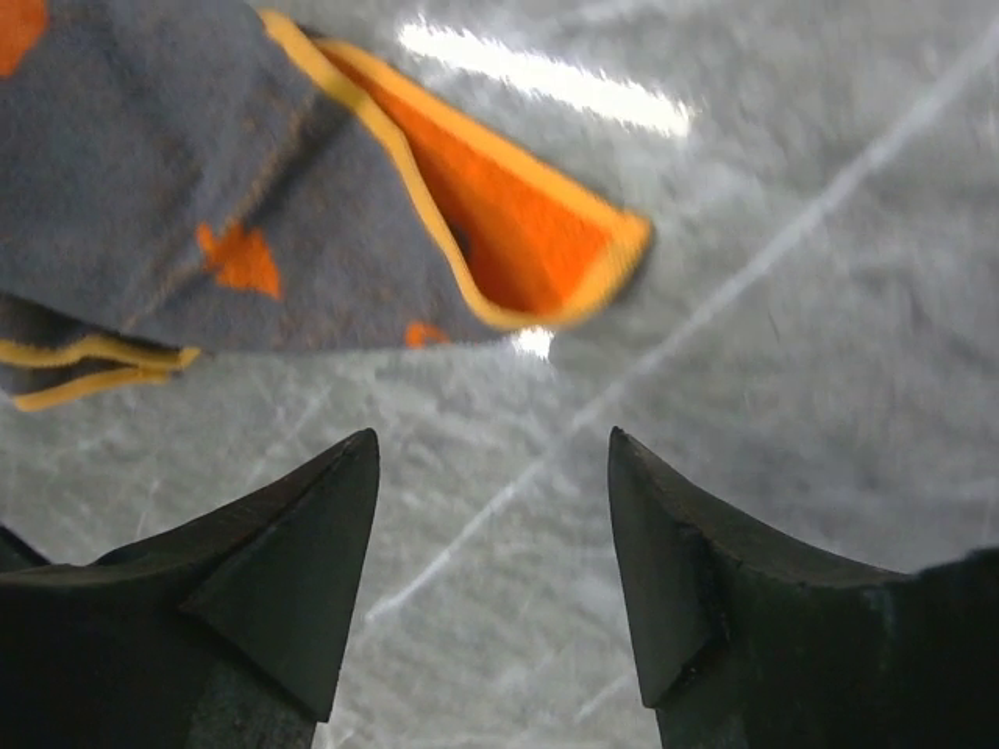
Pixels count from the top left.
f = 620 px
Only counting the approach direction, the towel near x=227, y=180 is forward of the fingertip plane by 0.096 m.
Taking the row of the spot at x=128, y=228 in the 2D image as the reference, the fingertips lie below it.
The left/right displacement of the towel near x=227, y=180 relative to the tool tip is 0.090 m to the left.
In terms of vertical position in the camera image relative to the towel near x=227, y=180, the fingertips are further down.
